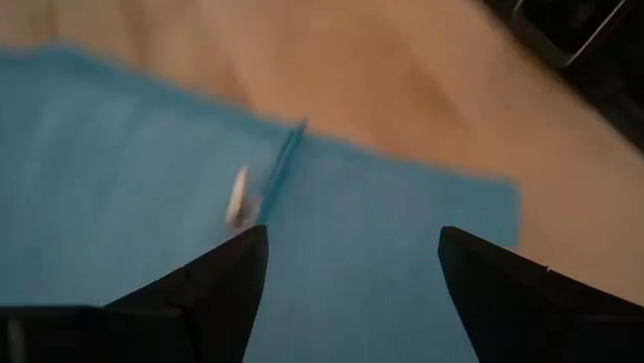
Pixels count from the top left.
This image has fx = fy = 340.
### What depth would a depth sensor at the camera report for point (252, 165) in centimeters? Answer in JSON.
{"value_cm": 16.3}

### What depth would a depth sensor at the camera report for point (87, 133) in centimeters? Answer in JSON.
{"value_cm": 18.0}

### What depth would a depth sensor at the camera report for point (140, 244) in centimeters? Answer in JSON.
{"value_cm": 15.0}

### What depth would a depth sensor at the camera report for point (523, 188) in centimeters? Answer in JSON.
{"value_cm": 14.7}

